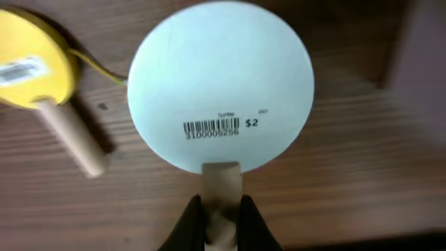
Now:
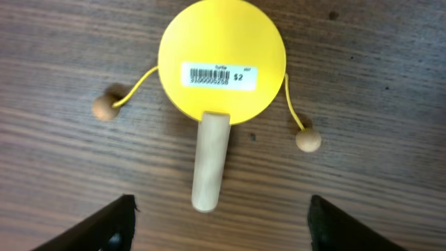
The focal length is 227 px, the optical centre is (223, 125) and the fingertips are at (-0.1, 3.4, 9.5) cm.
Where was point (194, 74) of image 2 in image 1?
[0, 75]
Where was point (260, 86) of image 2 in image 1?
[54, 66]
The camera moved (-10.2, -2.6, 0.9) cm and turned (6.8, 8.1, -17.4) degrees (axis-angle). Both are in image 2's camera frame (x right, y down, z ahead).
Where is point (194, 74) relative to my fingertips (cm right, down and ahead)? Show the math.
Same point in image 1: (0, 75)
Lens distortion: small
Corrected for the turn = (0, 75) rotated by (-6.8, -8.1, 17.4) degrees = (-36, 20)
Shift in x = -36 - 194 = -230 px
Pixels from centre = -36 - 223 = -259 px
Depth = (focal length · move right - pixels from centre · move ahead) / shift = (227 · (-10.2) - (-259) · 0.9) / (-230) = (-2315.4 - (-233.1)) / (-230) = -2082.3 / (-230) = 9.1 cm
Right of the camera = (x - centre x) · depth / focal length = (194 - 223) · 9.1 / 227 = -1.2 cm
Down from the camera = (y - centre y) · depth / focal length = (74 - 125) · 9.1 / 227 = -2.0 cm
Offset = (right, down, depth) - fingertips = (-1.2, -2.0, 9.1) - (-0.1, 3.4, 9.5) = (-1.1, -5.4, -0.4) cm
Would closing now pinch that exact spot? no
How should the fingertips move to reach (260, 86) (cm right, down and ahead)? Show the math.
Same point in image 1: (54, 66)
Lens distortion: small
Corrected for the turn = (54, 66) rotated by (-6.8, -8.1, 17.4) degrees = (31, 32)
Shift in x = 31 - 260 = -229 px
Pixels from centre = 31 - 223 = -192 px
Depth = (focal length · move right - pixels from centre · move ahead) / shift = (227 · (-10.2) - (-192) · 0.9) / (-229) = (-2315.4 - (-172.8)) / (-229) = -2142.6 / (-229) = 9.4 cm
Right of the camera = (x - centre x) · depth / focal length = (260 - 223) · 9.4 / 227 = 1.5 cm
Down from the camera = (y - centre y) · depth / focal length = (86 - 125) · 9.4 / 227 = -1.6 cm
Offset = (right, down, depth) - fingertips = (1.5, -1.6, 9.4) - (-0.1, 3.4, 9.5) = (1.6, -5.0, -0.1) cm
Would closing now pinch that exact spot? no
